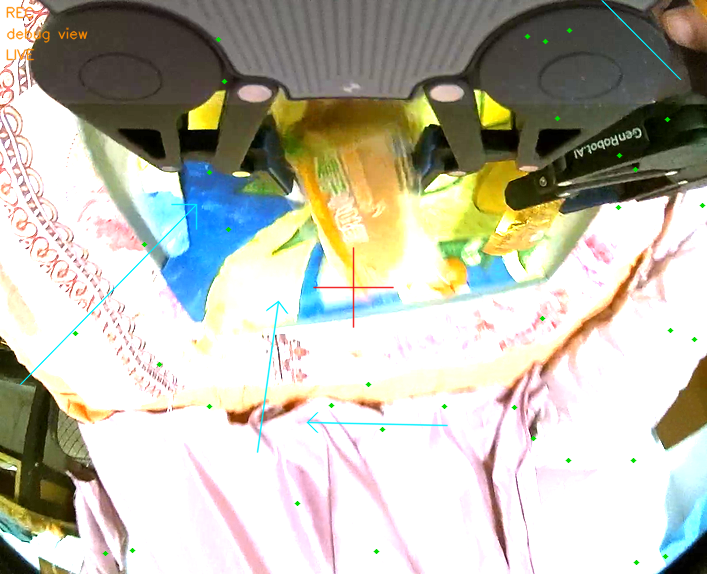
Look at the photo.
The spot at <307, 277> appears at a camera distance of 287 millimeters.
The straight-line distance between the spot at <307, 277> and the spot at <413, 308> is 103 millimeters.
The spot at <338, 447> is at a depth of 573 millimeters.
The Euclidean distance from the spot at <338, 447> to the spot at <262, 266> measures 473 millimeters.
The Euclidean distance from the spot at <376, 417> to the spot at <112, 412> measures 523 millimeters.
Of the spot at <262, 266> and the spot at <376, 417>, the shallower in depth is the spot at <262, 266>.
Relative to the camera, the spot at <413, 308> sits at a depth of 304 millimeters.
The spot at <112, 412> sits 461 millimeters from the camera.
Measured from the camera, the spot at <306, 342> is 339 millimeters away.
